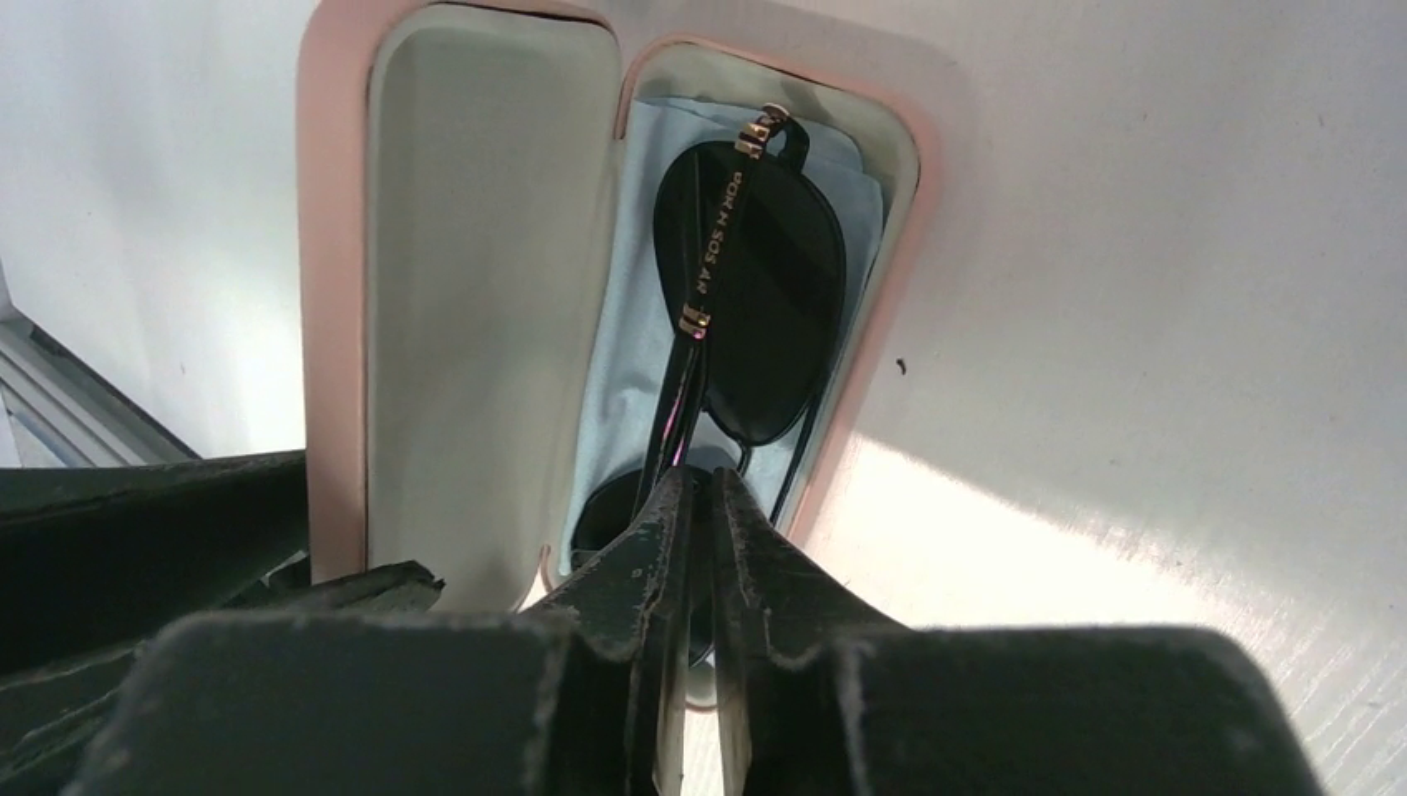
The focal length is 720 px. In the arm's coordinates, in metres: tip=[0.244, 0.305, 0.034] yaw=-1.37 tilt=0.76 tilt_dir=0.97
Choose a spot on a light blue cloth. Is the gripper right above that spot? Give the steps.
Light blue cloth: at (639, 315)
Spot straight below the gripper: (737, 454)
Gap right in the picture ≈ -0.031 m
Gap up in the picture ≈ 0.027 m
Picture right, in the arm's axes = (cos(yaw), sin(yaw)) = (cos(-1.37), sin(-1.37)) = (0.199, -0.980)
Picture up, in the arm's axes = (-sin(yaw), cos(yaw)) = (0.980, 0.199)
Move = gap right * picture right + gap up * picture up = -0.031 * (0.199, -0.980) + 0.027 * (0.980, 0.199) = (0.020, 0.036) m
Target = tip + move = (0.244, 0.305) + (0.020, 0.036) = (0.264, 0.341) m
Distance to move = sqrt(0.020^2 + 0.036^2) = 0.041 m
Lined up (within 0.02 m)? 0.041 >= 0.02, so no
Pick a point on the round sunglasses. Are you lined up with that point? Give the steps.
Round sunglasses: at (747, 282)
Spot straight below the gripper: (737, 454)
Gap right in the picture ≈ 0.002 m
Gap up in the picture ≈ 0.040 m
Picture right, in the arm's axes = (cos(yaw), sin(yaw)) = (cos(-1.37), sin(-1.37)) = (0.199, -0.980)
Picture up, in the arm's axes = (-sin(yaw), cos(yaw)) = (0.980, 0.199)
Move = gap right * picture right + gap up * picture up = 0.002 * (0.199, -0.980) + 0.040 * (0.980, 0.199) = (0.040, 0.006) m
Target = tip + move = (0.244, 0.305) + (0.040, 0.006) = (0.284, 0.311) m
Distance to move = sqrt(0.040^2 + 0.006^2) = 0.040 m
Lined up (within 0.02 m)? 0.040 >= 0.02, so no
